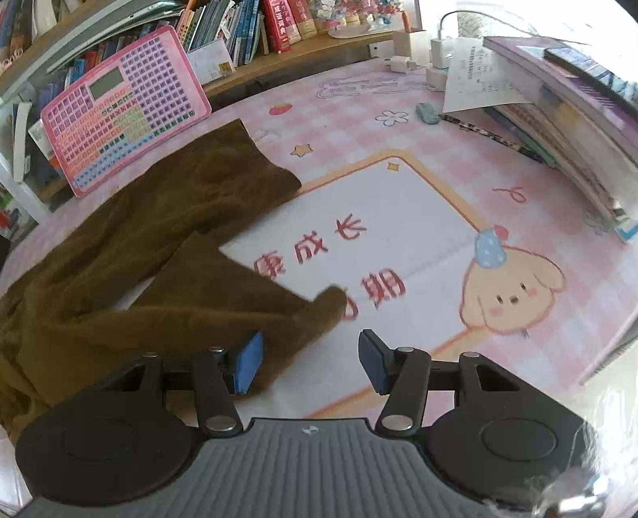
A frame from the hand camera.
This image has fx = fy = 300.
At what distance from the camera does the brown trousers at <158, 222> appear? In metres, please. Answer in a sentence.
In camera coordinates, the brown trousers at <158, 222> have a depth of 0.290 metres.
Check whether the spot at pixel <350, 159> lies at a greater depth than the spot at pixel <76, 144>. (yes/no)
no
How far off is the spot at pixel <493, 176> from whoever took this picture? In metres, please. Answer in a sentence.
The scene depth at the spot at pixel <493, 176> is 0.256 metres.
What's farther from the viewpoint: the spot at pixel <541, 139> or the spot at pixel <359, 90>? Answer in a sentence.
Out of the spot at pixel <541, 139> and the spot at pixel <359, 90>, the one further from the camera is the spot at pixel <359, 90>.
How far is the spot at pixel <338, 266> from where the picture was taken? In metres, please. Answer in a sentence.
Measured from the camera, the spot at pixel <338, 266> is 0.234 metres away.
Estimate, in the real 3D scene, the distance from the brown trousers at <158, 222> to the spot at pixel <265, 216>. In metres, please. Answer in a sentence.
The estimated distance from the spot at pixel <265, 216> to the brown trousers at <158, 222> is 0.123 metres.
Please tell me the depth of the spot at pixel <265, 216> as seen from the camera. In metres, please. Answer in a sentence.
In camera coordinates, the spot at pixel <265, 216> has a depth of 0.283 metres.
